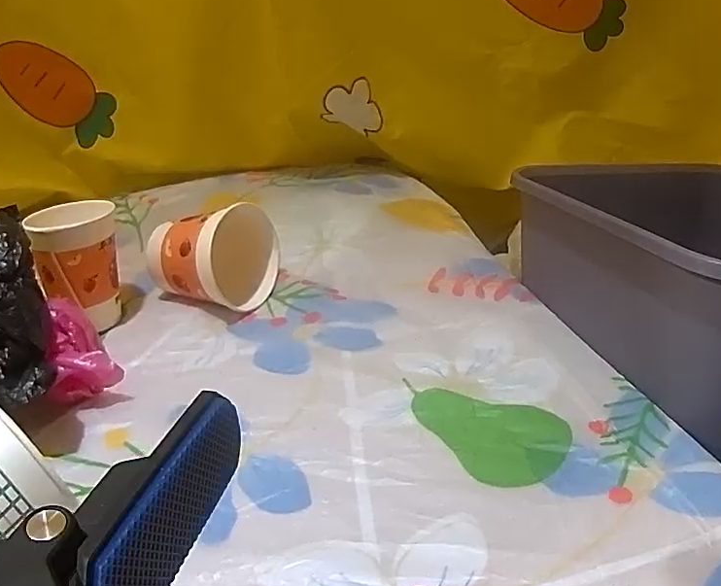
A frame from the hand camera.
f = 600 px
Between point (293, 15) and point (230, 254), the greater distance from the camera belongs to point (293, 15).
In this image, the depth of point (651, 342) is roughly 11 inches.
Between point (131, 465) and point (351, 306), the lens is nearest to point (131, 465).
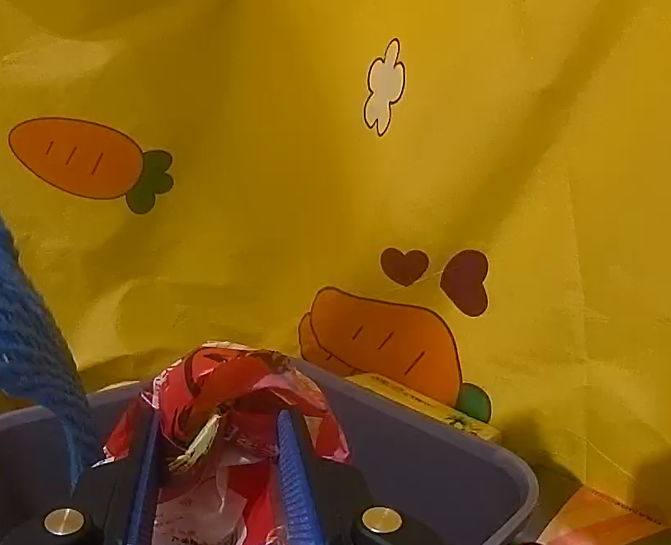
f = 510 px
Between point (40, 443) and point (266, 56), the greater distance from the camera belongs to point (266, 56).
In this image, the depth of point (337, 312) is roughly 17 inches.
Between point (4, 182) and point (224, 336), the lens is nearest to point (4, 182).
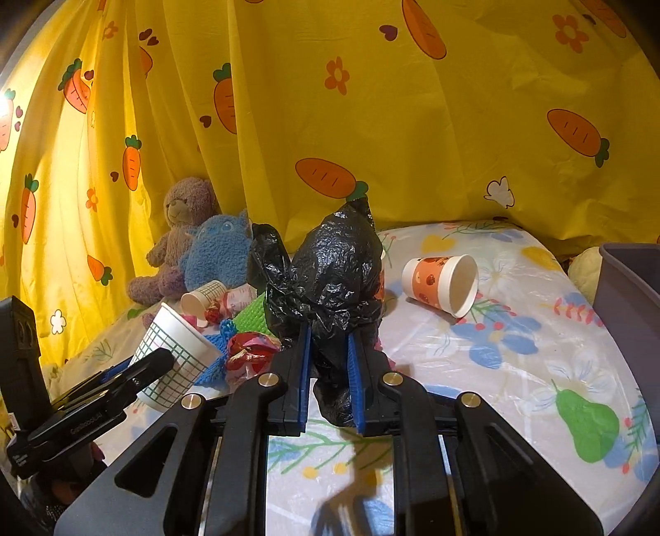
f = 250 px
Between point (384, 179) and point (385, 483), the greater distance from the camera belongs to point (384, 179).
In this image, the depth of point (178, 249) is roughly 24 inches.
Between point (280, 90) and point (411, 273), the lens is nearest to point (411, 273).
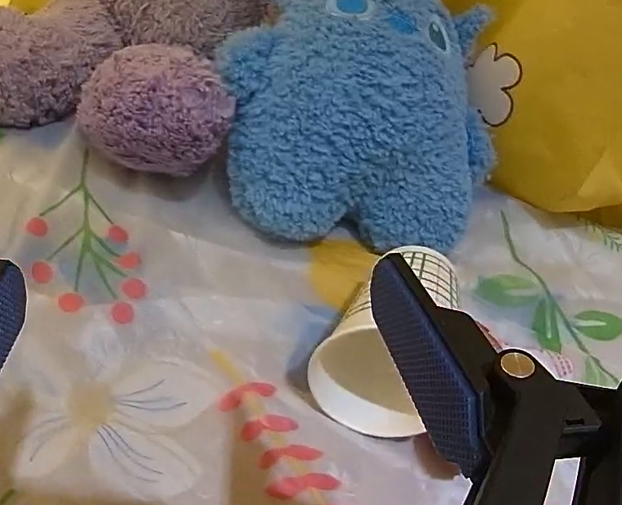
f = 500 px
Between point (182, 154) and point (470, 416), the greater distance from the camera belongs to point (182, 154).
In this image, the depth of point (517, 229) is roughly 14 inches.
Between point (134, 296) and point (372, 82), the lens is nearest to point (134, 296).
